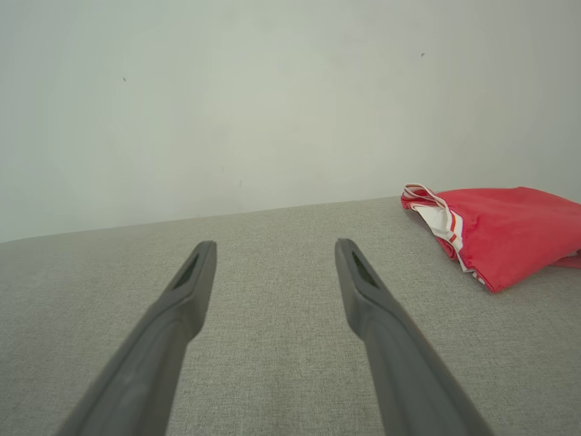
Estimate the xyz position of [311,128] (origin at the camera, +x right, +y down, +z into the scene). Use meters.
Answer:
(0.043, -0.182, 0.620)

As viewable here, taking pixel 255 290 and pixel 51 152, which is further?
pixel 51 152

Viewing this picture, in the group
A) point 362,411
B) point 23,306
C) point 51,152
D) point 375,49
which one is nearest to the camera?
point 362,411

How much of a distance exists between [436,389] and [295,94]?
0.606m

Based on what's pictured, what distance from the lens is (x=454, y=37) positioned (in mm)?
546

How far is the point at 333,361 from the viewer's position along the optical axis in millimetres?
215

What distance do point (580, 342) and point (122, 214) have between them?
81.8cm

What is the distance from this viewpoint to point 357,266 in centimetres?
9.8

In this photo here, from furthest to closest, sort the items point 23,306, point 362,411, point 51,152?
point 51,152, point 23,306, point 362,411

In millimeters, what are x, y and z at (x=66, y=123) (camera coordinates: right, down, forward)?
(-487, -207, 648)

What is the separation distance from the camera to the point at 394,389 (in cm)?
6.4

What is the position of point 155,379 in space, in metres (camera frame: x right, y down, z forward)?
(-0.029, 0.035, 0.061)

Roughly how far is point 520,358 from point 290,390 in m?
0.163

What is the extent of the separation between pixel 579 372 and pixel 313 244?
25.1 cm

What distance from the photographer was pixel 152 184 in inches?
27.19

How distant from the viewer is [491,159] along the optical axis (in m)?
0.620

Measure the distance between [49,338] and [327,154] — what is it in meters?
0.542

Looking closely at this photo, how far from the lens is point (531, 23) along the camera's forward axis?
20.87 inches

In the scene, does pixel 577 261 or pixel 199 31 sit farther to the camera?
pixel 199 31

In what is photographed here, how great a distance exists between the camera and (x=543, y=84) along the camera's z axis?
0.563 metres

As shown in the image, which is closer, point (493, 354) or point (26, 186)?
point (493, 354)

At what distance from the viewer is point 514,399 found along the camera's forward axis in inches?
6.95

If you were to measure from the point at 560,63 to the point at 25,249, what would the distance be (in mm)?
1008
